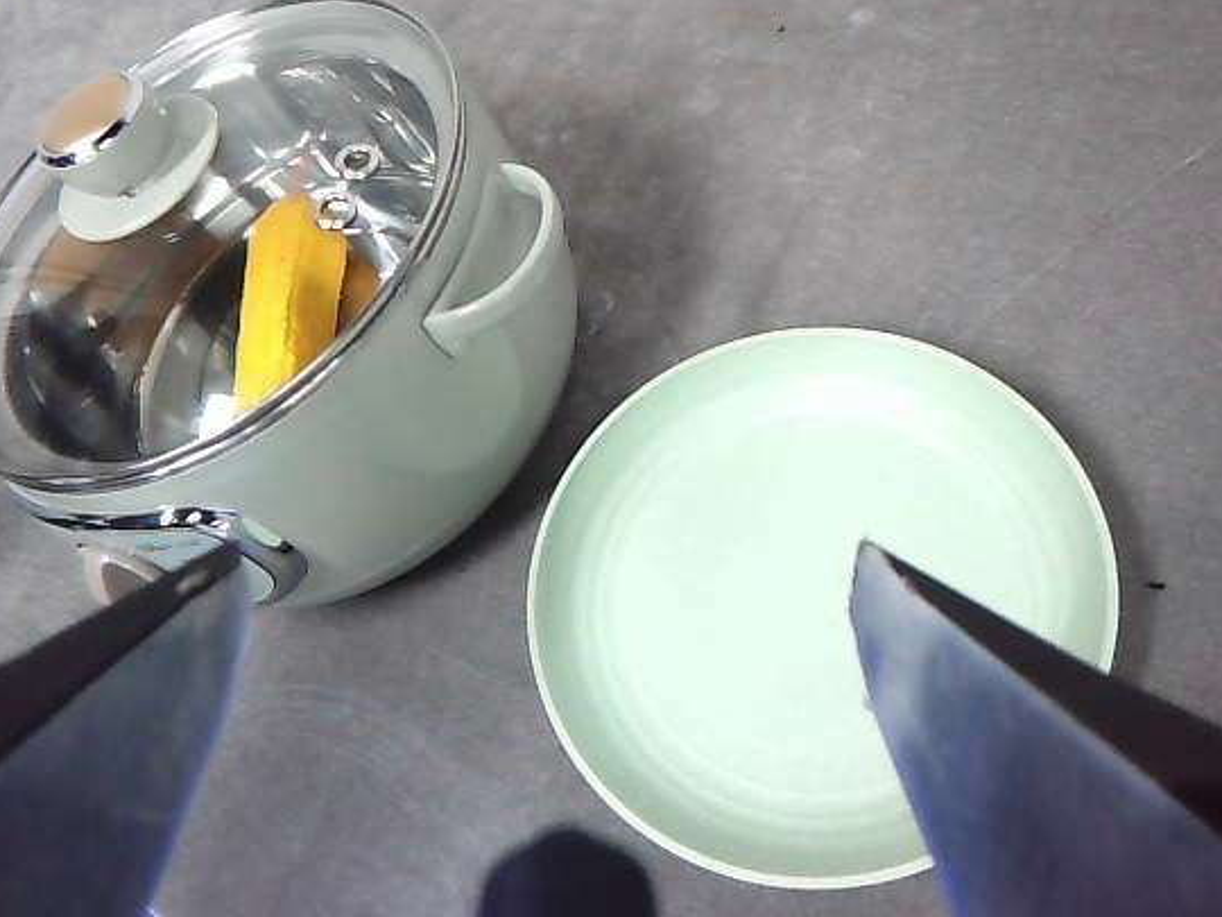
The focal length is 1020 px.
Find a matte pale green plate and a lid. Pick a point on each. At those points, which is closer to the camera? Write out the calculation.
Matte pale green plate: at (818, 474), depth ≈ 39.3 cm
Lid: at (220, 209), depth ≈ 47.7 cm
Depths: 39.3 < 47.7
Answer: matte pale green plate
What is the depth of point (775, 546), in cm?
38.5
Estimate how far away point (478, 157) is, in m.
0.37
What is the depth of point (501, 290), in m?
0.34
